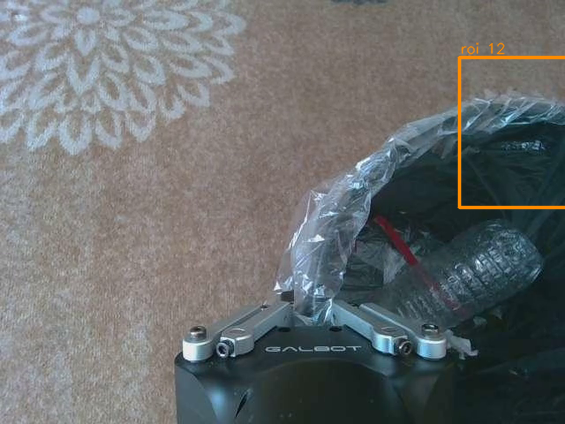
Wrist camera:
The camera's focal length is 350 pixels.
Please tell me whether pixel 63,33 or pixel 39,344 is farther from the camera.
pixel 63,33
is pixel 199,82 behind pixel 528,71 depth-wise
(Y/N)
N
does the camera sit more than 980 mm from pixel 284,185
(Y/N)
N
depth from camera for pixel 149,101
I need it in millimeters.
479
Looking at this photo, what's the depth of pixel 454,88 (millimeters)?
566
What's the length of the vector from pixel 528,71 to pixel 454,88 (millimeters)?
160
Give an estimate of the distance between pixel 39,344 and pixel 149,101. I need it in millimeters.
327
